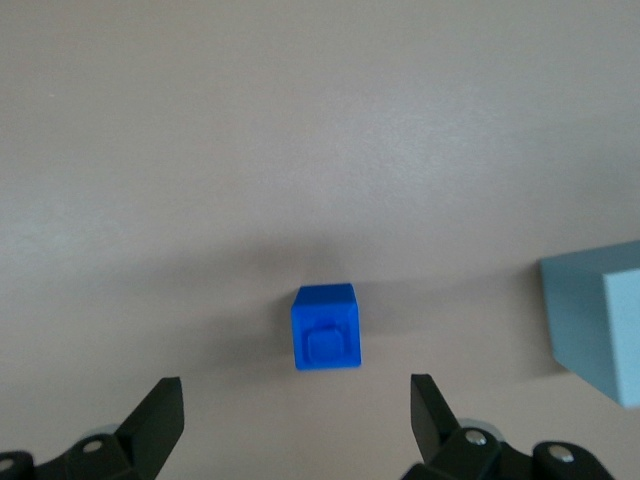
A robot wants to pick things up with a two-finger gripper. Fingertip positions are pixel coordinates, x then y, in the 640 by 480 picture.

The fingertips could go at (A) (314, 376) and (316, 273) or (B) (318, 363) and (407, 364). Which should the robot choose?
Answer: A

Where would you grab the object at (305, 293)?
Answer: [[281, 327], [371, 323]]

